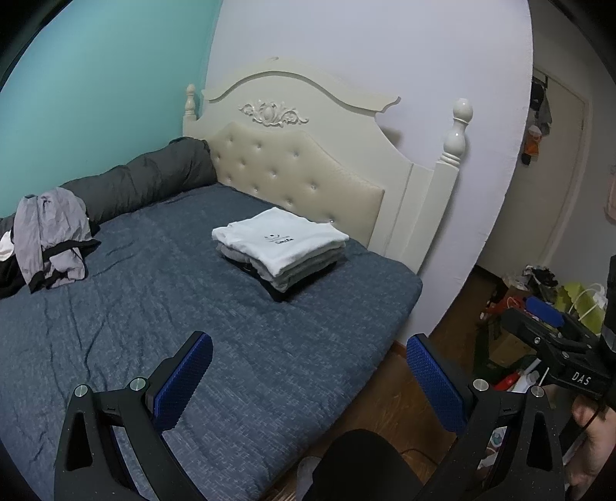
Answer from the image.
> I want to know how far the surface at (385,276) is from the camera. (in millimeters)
Roughly 659 mm from the viewpoint.
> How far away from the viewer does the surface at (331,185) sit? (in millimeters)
The depth is 779 mm.
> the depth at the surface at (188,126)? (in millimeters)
It's about 1124 mm away.
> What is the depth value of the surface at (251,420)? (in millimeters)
It's 324 mm away.
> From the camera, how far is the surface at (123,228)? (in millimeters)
I'd say 731 mm.
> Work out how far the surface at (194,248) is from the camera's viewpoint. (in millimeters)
Maybe 710 mm.
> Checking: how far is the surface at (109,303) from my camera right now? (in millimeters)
The camera is 459 mm from the surface at (109,303).
